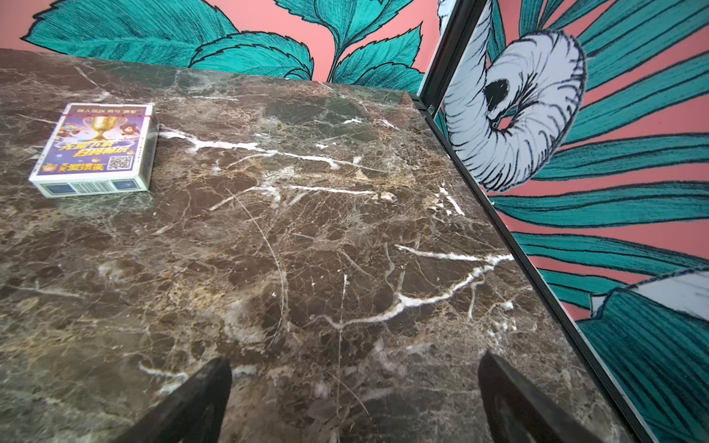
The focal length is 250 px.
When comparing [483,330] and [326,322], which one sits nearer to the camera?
[326,322]

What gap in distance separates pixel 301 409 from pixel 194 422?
0.075 meters

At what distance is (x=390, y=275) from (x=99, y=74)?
0.360 m

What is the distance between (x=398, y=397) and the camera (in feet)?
0.497

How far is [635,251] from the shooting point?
217mm

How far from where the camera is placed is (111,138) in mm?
194

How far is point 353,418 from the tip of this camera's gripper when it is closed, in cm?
6.8

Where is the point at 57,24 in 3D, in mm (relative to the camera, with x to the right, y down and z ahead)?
(-353, -228, 299)

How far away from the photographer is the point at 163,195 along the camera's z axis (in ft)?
0.646

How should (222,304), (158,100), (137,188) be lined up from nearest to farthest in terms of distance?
(222,304)
(137,188)
(158,100)

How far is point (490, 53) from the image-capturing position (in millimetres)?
355

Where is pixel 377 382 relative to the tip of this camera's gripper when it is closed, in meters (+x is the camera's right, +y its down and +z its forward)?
(0.012, 0.038, 0.059)

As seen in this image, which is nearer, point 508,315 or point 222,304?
point 222,304

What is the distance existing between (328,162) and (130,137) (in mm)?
166

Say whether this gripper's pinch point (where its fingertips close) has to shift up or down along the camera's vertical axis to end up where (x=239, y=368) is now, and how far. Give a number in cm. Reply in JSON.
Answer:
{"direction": "down", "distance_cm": 2.4}

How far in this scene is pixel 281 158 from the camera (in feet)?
0.824

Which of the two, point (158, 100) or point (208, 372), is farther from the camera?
point (158, 100)

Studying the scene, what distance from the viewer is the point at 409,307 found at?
188 mm

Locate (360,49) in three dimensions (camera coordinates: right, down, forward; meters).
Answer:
(0.016, -0.262, 0.392)

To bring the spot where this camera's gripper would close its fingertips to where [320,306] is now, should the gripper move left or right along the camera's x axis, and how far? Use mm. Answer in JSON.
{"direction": "left", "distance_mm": 26}

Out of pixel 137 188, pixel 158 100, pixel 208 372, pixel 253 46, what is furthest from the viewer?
pixel 253 46

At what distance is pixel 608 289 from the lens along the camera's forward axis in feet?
0.776

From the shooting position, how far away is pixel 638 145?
0.704ft

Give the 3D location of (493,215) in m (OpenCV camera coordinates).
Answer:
(0.157, -0.013, 0.274)

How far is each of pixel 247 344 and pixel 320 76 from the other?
15.43 inches

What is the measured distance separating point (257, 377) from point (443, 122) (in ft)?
1.522

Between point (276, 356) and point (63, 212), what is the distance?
177mm
